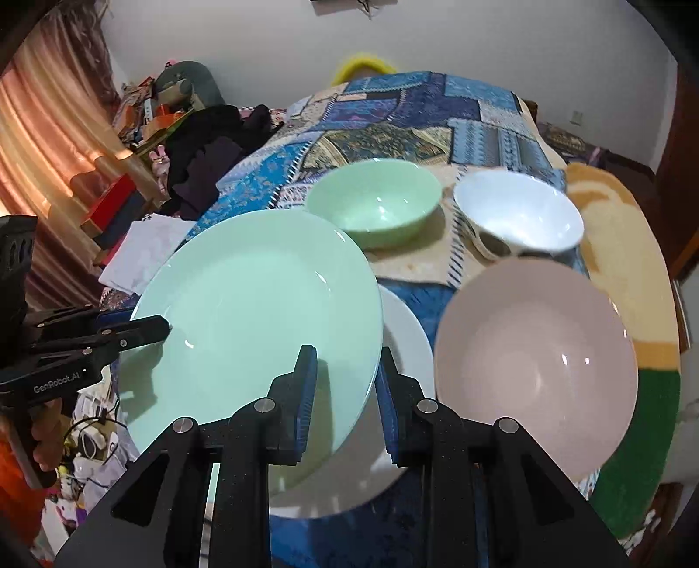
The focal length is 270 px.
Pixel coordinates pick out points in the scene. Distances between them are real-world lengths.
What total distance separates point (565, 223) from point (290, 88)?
158.5 centimetres

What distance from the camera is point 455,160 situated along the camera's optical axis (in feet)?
1.230

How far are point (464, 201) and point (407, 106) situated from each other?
0.415 meters

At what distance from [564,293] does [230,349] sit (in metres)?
0.238

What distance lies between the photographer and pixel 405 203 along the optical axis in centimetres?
28.7

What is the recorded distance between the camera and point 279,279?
16.2 cm

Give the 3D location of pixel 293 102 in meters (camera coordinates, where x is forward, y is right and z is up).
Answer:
(1.299, -0.286, 1.114)

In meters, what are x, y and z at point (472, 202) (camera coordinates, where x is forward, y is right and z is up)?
(0.254, 0.139, 0.094)

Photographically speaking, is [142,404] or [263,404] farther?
[142,404]

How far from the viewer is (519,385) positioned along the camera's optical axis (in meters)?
0.157

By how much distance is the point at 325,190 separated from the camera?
301mm

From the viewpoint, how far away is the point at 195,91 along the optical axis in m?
1.094

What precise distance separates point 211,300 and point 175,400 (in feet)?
0.243

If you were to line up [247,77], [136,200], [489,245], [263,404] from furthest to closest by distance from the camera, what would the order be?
[247,77] → [136,200] → [489,245] → [263,404]

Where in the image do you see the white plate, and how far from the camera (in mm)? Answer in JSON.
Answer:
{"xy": [406, 332], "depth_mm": 181}

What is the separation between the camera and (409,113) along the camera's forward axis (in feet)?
1.601

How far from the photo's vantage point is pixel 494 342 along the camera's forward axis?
0.171 m

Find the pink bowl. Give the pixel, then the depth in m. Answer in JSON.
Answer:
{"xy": [538, 363], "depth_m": 0.160}
